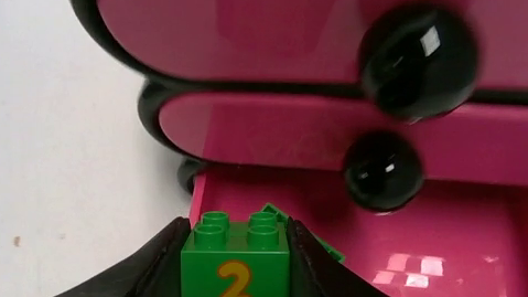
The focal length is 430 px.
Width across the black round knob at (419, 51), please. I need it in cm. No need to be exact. Roughly 3cm.
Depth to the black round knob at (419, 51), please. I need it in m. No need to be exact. Roughly 0.10m.
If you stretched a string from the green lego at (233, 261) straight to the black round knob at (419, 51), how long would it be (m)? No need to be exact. Roughly 0.07m.
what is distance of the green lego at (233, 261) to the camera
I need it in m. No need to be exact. Roughly 0.12m.
